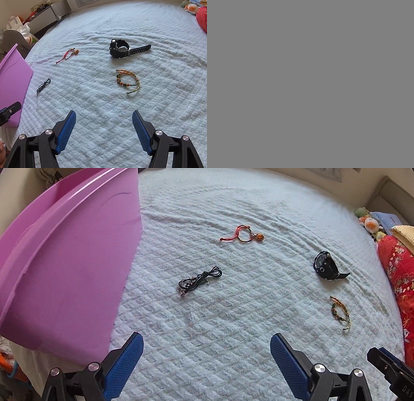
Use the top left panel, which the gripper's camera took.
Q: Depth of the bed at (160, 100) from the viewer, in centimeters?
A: 18.9
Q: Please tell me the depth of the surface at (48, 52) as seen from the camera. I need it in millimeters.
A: 492
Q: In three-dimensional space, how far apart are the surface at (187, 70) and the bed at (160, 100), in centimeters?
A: 13.7
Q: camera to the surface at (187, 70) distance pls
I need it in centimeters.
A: 20.4
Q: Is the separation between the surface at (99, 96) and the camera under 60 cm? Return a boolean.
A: True
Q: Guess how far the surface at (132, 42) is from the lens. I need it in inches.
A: 12.8
